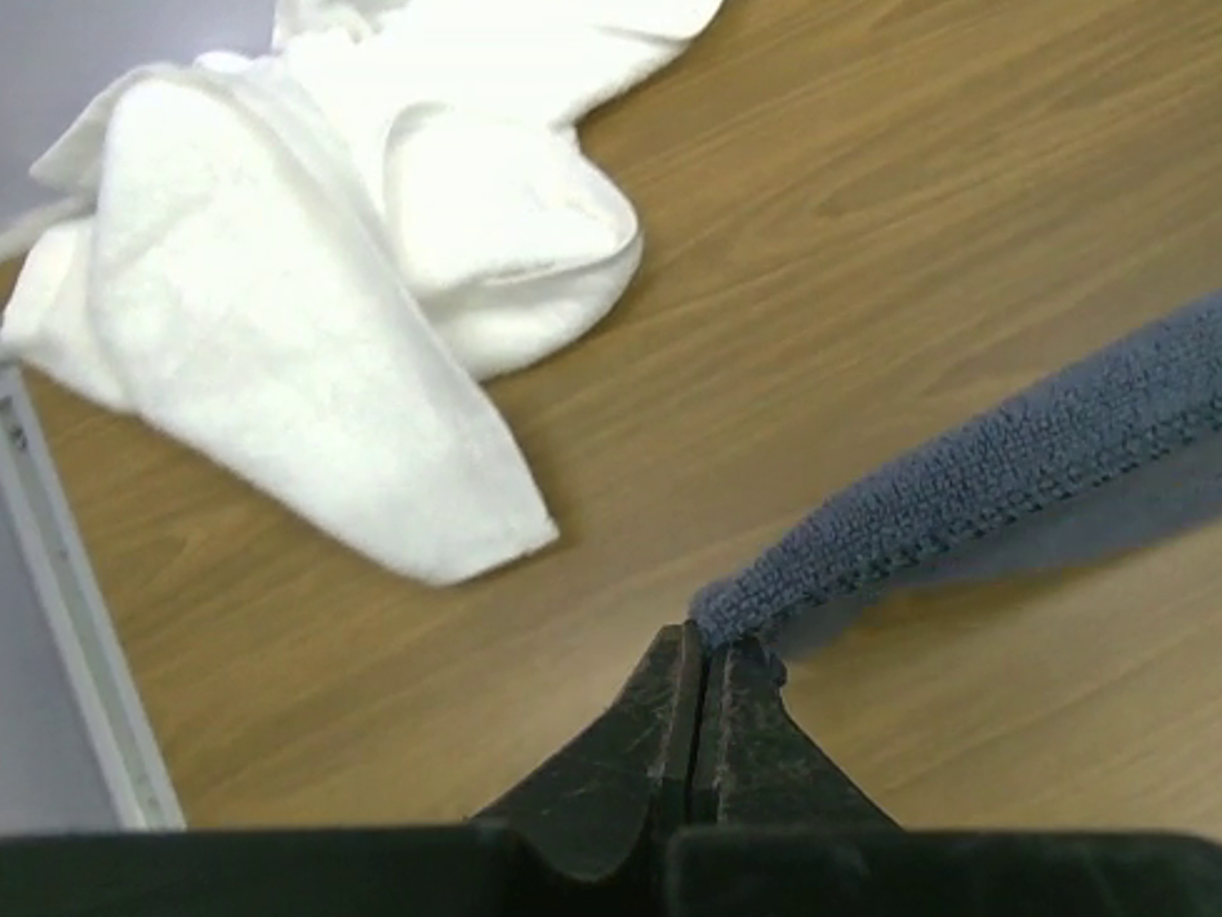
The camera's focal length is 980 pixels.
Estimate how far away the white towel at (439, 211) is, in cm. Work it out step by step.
True size ~ 23.2 cm
Endpoints: (93, 103), (632, 272)
Size in the image = sqrt((632 - 93)**2 + (272 - 103)**2) = 565 px
Distance = focal length * true size / size in the image = 980 * 23.2 / 565 = 40.2 cm
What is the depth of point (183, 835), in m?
0.034
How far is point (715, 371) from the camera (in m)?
0.421
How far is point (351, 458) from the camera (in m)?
0.385
